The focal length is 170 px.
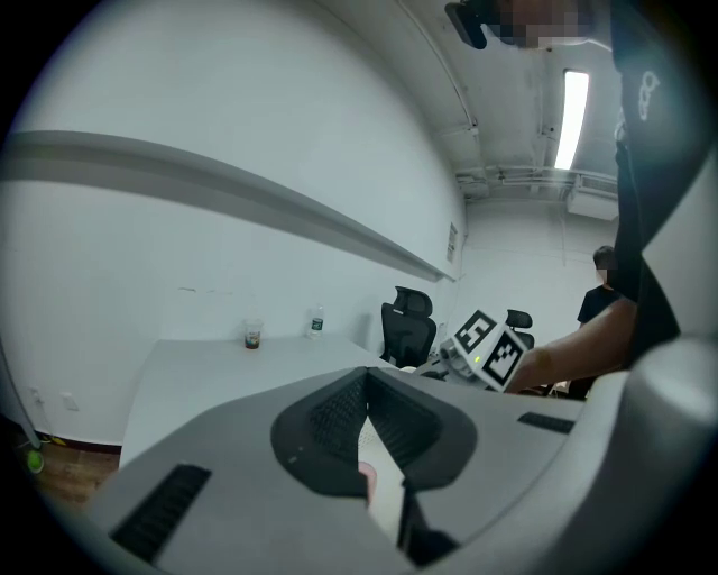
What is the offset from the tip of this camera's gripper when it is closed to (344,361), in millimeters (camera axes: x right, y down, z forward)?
(-93, 313, 689)

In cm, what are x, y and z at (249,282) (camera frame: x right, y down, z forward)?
(-53.8, -2.3, 72.4)

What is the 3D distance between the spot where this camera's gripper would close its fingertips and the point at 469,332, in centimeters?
16.7

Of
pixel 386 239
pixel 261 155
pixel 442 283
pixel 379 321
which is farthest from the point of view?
pixel 442 283

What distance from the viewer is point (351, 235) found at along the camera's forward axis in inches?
45.15

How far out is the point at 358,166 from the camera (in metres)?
0.884

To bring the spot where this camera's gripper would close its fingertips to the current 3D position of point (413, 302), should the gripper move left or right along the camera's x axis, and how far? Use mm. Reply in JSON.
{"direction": "right", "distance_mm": 341}

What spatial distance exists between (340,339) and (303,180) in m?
0.921

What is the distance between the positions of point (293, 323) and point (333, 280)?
1.230ft

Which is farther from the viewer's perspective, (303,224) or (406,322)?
(406,322)

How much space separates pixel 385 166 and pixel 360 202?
40.8cm

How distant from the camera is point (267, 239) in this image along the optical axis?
75.5cm

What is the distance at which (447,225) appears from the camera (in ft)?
6.776

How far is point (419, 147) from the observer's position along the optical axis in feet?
4.430

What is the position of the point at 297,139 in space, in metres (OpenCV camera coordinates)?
(-0.292, -0.672, 0.600)

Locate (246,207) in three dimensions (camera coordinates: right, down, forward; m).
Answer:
(-0.533, -0.369, 0.650)

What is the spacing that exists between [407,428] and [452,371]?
19.2 cm

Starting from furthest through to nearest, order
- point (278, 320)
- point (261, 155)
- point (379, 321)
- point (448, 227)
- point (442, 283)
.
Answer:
1. point (442, 283)
2. point (448, 227)
3. point (379, 321)
4. point (278, 320)
5. point (261, 155)

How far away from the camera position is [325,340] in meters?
0.992

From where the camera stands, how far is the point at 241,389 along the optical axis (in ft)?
1.386

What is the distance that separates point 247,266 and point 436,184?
207.9cm

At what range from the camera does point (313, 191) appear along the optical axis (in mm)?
718

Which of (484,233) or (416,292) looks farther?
(484,233)

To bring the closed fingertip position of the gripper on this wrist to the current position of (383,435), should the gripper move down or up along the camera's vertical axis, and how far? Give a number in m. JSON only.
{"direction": "down", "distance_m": 0.033}

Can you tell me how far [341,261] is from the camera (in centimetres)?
112.0

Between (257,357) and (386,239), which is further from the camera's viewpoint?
(386,239)

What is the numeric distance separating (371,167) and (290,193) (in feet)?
1.944
